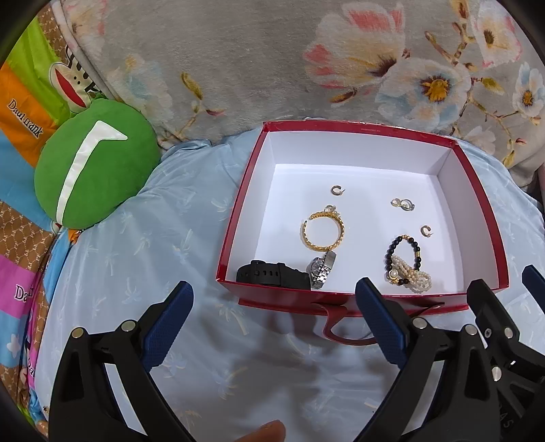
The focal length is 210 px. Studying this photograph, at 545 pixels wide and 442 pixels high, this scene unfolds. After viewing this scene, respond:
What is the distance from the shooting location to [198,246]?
0.302 m

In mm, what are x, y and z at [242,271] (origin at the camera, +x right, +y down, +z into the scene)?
(-30, 51, 204)

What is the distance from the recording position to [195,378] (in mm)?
183

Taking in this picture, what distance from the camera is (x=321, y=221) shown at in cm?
29.0

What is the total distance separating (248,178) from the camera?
0.248 meters

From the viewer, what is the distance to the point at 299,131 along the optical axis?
0.299m

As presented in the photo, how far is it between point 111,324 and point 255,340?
0.235 metres

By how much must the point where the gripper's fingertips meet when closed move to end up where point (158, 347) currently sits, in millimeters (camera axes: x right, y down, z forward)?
(-47, 18, -65)

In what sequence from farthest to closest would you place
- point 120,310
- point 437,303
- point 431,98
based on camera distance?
point 431,98 → point 120,310 → point 437,303

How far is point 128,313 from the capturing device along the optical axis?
0.780ft

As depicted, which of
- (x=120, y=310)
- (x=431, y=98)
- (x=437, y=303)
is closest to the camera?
(x=437, y=303)

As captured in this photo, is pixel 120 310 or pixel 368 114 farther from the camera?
pixel 368 114

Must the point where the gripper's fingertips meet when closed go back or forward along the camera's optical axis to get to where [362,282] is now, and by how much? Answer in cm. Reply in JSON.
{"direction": "back", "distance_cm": 3.0}

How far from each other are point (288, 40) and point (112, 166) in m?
0.438

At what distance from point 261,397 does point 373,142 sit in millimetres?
378

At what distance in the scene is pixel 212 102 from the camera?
36.5cm

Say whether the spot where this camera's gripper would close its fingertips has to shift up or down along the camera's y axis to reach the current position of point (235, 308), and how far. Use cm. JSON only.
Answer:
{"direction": "down", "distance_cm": 7.4}

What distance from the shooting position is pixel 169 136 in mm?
457

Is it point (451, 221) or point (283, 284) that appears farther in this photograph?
point (451, 221)

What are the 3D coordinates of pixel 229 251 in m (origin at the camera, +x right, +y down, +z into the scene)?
(-0.041, 0.030, 0.198)

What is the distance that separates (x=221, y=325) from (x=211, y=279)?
0.214 ft

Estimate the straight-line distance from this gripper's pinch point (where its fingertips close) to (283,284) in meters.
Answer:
0.073

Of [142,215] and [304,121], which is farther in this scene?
[142,215]

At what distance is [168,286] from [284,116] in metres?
0.381

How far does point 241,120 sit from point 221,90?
84 millimetres

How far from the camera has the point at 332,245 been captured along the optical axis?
266 millimetres

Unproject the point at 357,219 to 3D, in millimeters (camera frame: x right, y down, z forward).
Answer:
(122, -2, 282)
